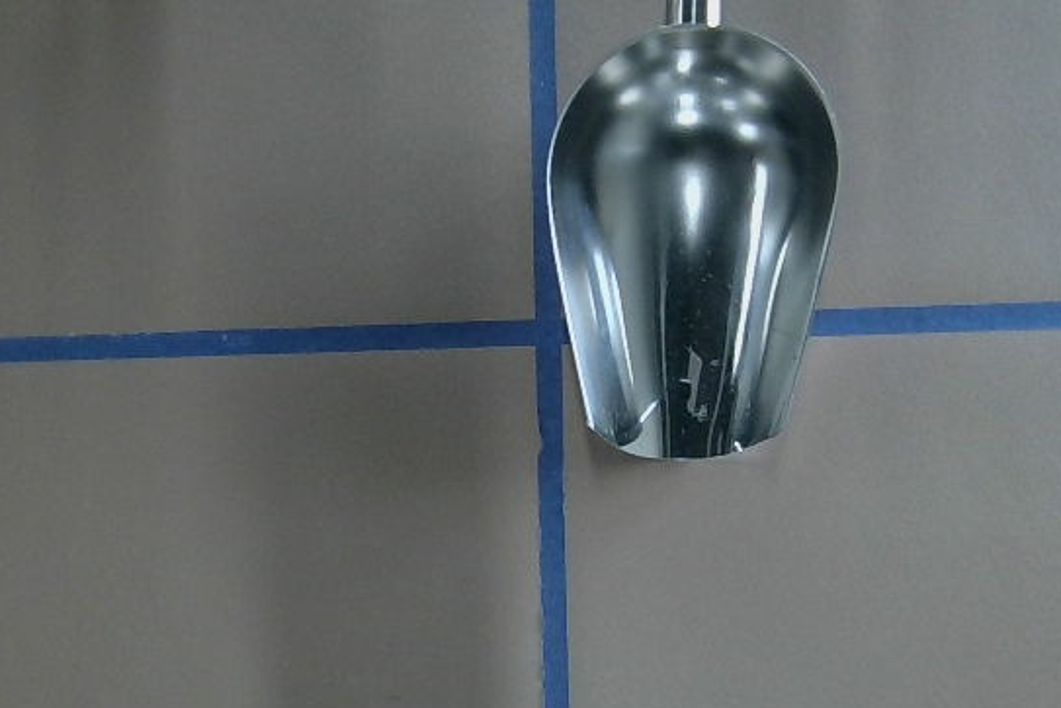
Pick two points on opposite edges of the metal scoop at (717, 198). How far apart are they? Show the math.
True size ≈ 9.6 cm
Endpoints: (548, 198), (835, 198)
Apparent size = 835 - 548 = 287 px
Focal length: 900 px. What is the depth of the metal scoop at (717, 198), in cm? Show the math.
Depth = focal length × true size / apparent size = 900 × 9.6 / 287 = 30.1 cm
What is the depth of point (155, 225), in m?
0.355
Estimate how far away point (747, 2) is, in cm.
34.1
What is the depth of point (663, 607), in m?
0.341
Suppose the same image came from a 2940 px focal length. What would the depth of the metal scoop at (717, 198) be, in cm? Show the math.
Depth = focal length × true size / apparent size = 2940 × 9.6 / 287 = 98.3 cm
